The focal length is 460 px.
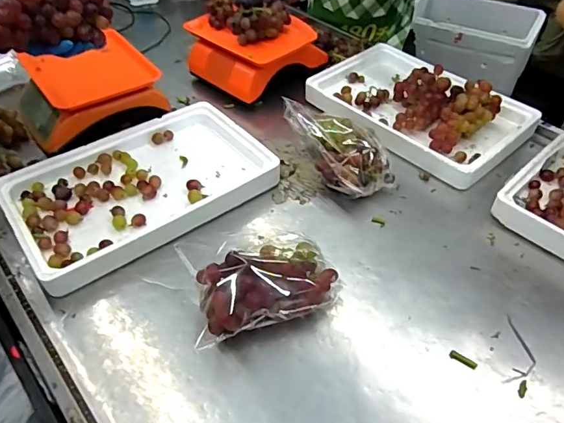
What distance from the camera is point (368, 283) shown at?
0.774 m

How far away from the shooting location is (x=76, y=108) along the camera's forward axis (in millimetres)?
1018

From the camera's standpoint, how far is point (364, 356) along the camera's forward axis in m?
0.672

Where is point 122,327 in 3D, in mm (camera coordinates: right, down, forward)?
(-254, 185, 723)

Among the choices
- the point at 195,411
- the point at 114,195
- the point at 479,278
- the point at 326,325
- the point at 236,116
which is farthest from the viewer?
the point at 236,116

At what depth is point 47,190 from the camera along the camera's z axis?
3.065 feet

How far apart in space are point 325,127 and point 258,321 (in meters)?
0.478

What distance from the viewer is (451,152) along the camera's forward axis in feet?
3.387

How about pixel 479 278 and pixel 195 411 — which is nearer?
pixel 195 411

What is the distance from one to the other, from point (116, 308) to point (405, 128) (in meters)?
0.743

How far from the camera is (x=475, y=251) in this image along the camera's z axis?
82.8 cm

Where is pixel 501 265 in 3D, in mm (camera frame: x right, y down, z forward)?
(395, 97, 805)

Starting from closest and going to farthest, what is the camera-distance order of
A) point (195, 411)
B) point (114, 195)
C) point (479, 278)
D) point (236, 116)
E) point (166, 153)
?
1. point (195, 411)
2. point (479, 278)
3. point (114, 195)
4. point (166, 153)
5. point (236, 116)

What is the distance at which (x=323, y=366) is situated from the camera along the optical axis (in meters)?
0.662

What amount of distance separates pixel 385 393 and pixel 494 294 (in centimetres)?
28.2

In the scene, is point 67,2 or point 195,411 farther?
point 67,2

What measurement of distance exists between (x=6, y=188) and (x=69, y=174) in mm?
117

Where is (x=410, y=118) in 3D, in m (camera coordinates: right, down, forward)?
(0.300, -0.216, 1.073)

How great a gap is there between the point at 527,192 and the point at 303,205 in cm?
45.6

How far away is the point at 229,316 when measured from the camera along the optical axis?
648mm

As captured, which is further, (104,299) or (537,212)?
(537,212)

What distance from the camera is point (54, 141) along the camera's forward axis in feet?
3.350

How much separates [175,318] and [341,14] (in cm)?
120.3
